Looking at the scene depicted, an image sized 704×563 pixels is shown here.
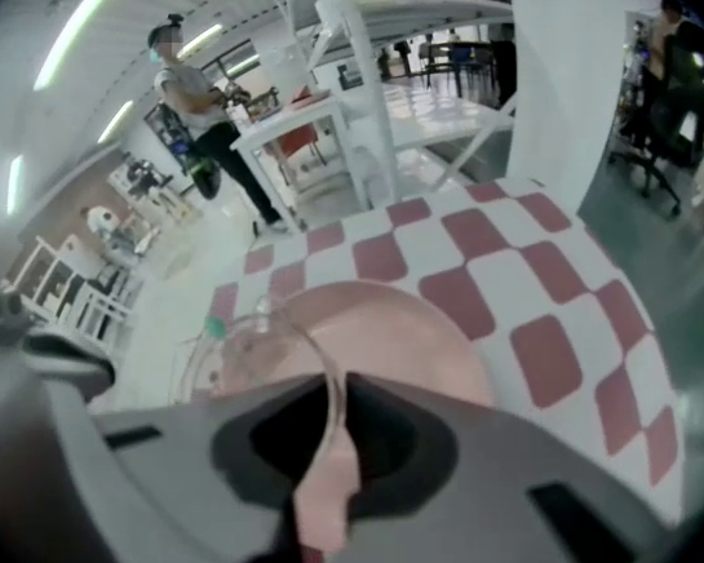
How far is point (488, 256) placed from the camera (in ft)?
0.697

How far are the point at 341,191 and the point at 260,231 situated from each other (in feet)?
2.675

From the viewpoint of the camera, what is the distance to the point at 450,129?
1.684 feet

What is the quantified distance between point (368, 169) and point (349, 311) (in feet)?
4.642

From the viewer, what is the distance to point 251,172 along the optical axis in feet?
3.489

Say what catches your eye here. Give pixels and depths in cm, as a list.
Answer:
- plate [425,341]: 17.4 cm

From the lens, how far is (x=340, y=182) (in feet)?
5.479

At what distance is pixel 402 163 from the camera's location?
125.4 centimetres

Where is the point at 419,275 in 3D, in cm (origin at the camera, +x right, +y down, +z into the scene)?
(8.1, -0.7, 22.7)

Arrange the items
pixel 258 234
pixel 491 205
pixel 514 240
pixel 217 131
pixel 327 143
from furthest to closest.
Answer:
pixel 327 143
pixel 258 234
pixel 217 131
pixel 491 205
pixel 514 240

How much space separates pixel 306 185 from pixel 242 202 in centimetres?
100.5

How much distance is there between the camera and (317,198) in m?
1.643

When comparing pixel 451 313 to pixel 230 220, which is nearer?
pixel 451 313

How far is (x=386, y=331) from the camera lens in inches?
7.76

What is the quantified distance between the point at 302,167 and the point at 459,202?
7.925ft

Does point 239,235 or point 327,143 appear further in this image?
point 327,143

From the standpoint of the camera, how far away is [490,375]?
0.150 m

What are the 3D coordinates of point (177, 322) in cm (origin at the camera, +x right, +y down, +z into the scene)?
(-156.4, 37.5, 134.2)
